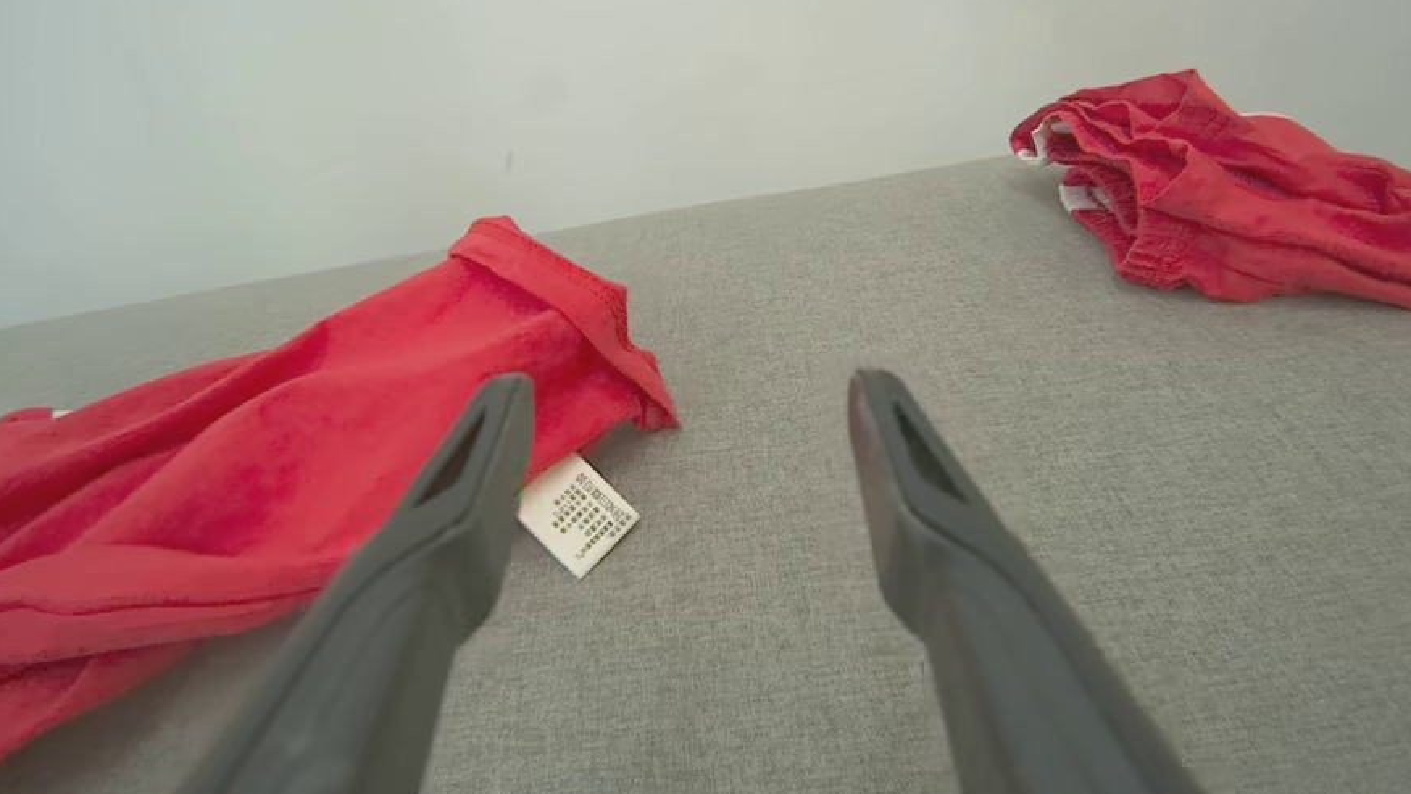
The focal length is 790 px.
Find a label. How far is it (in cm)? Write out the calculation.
Position in the image: (576, 515)
Opposite edges: (542, 545), (606, 481)
Apparent size = √((606 − 542)² + (545 − 481)²) = 91 px
Physical size ≈ 2.7 cm
Depth = focal length × physical size ÷ apparent size = 790 × 2.7 ÷ 91 = 23.4 cm
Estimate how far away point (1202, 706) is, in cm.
17.7
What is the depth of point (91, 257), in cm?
66.8
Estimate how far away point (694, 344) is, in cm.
31.8
